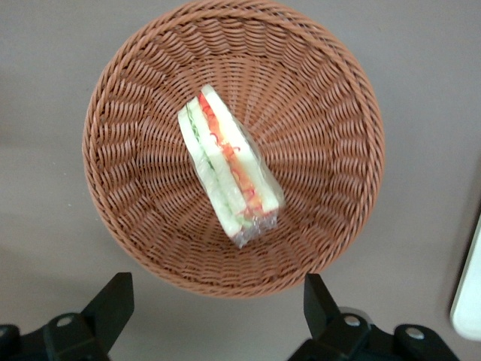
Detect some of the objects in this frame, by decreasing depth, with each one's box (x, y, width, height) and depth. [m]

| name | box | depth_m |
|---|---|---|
| brown wicker basket | [83, 0, 301, 297] | 0.307 |
| wrapped sandwich | [178, 85, 106, 162] | 0.222 |

